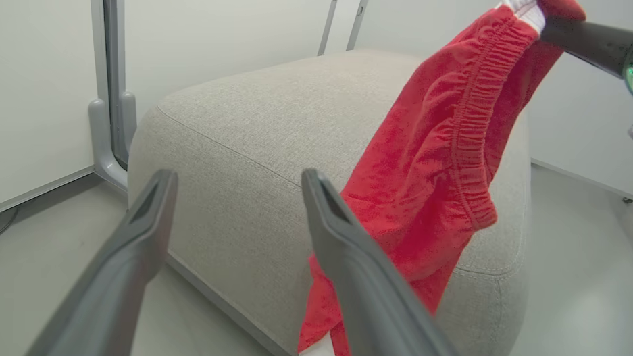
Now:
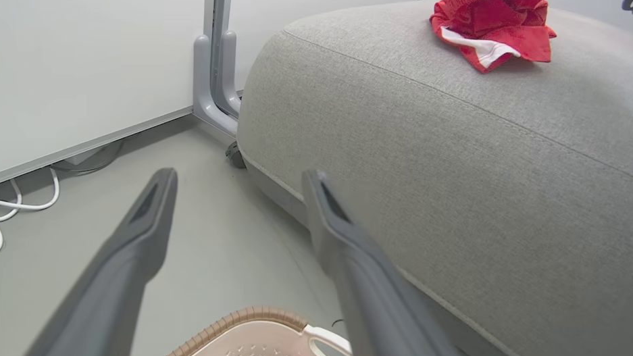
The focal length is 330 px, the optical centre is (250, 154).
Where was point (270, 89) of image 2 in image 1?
[144, 161]
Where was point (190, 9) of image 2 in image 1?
[80, 77]
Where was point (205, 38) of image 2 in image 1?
[99, 101]
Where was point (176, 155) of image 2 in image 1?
[78, 217]
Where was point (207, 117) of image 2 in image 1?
[109, 176]
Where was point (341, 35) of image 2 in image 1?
[200, 114]
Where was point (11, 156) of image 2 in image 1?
out of view
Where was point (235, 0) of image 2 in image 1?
[130, 64]
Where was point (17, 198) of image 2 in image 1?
out of view
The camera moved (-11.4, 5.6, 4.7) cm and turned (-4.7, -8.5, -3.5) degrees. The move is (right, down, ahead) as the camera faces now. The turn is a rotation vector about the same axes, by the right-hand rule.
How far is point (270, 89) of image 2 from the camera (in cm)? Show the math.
Same point in image 1: (144, 161)
Lens distortion: small
Without the rotation = (144, 161) rotated by (4.7, 8.5, 3.5) degrees = (196, 129)
Parallax in x = 196 − 270 = -74 px
Pixels from centre = 196 − 250 = -54 px
Depth = (focal length × move right − pixels from centre × move ahead) ÷ parallax = (330 × (-11.4) − (-54) × 4.7) ÷ (-74) = (-3762 − (-253.8)) ÷ (-74) = -3508.2 ÷ (-74) = 47.4 cm
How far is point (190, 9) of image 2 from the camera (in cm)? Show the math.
Same point in image 1: (80, 77)
Lens distortion: small
Without the rotation = (80, 77) rotated by (4.7, 8.5, 3.5) degrees = (140, 45)
Parallax in x = 140 − 190 = -50 px
Pixels from centre = 140 − 250 = -110 px
Depth = (focal length × move right − pixels from centre × move ahead) ÷ parallax = (330 × (-11.4) − (-110) × 4.7) ÷ (-50) = (-3762 − (-517)) ÷ (-50) = -3245 ÷ (-50) = 64.9 cm
